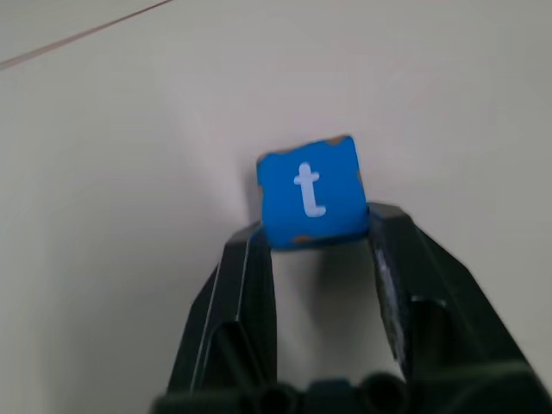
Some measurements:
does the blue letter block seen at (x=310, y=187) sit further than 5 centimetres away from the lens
yes
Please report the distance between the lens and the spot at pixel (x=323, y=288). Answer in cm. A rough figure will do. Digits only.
10
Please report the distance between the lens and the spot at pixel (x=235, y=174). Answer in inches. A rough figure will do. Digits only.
5
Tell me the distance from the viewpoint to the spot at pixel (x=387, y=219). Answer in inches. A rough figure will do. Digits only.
3
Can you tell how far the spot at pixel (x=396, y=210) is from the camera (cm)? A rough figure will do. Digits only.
8
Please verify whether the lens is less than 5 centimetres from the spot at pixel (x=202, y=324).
no
